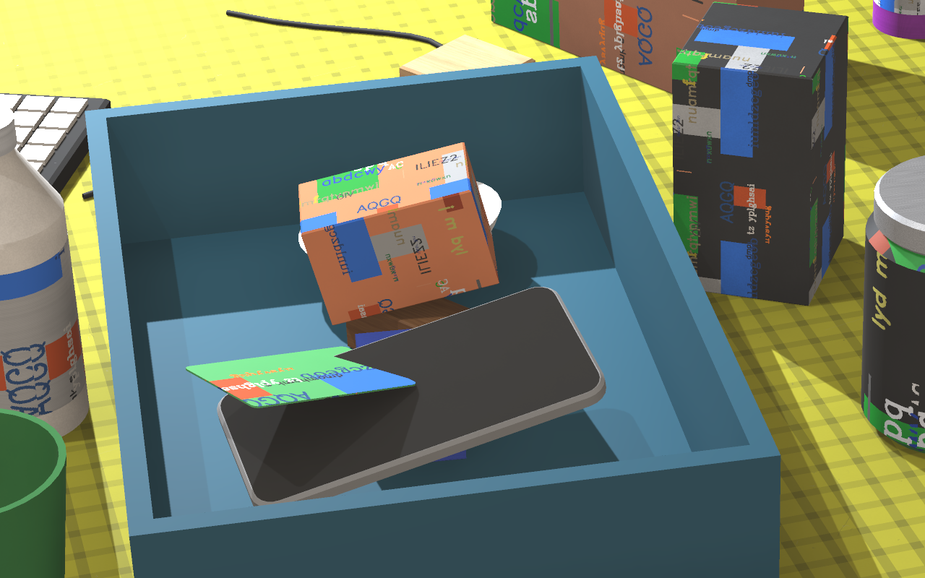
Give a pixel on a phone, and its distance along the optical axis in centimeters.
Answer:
[430,420], 126.2 centimeters

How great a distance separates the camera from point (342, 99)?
4.883 feet

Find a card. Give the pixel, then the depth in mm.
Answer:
(295,377), 1268 mm

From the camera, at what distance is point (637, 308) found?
141.7 cm

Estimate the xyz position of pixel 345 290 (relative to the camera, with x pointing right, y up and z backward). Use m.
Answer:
(-0.054, -0.001, -1.367)

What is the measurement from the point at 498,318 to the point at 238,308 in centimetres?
19.1

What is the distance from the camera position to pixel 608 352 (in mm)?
1396

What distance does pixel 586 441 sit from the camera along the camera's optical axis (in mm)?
1330

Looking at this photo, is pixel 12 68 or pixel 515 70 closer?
pixel 515 70

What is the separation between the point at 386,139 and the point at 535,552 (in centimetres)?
37.0

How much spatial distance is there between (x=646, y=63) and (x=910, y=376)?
1.300ft

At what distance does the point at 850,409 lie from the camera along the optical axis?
4.427ft

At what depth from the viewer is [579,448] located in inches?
52.19

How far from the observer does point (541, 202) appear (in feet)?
5.011

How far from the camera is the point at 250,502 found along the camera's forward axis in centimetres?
130.0

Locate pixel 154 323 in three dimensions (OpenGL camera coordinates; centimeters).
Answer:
(-14.9, -1.7, -143.8)

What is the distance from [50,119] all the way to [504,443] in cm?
39.8

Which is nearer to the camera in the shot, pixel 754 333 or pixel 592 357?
pixel 592 357

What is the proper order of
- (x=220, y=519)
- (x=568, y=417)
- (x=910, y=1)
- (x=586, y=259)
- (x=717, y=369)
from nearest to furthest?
(x=220, y=519) → (x=717, y=369) → (x=568, y=417) → (x=586, y=259) → (x=910, y=1)
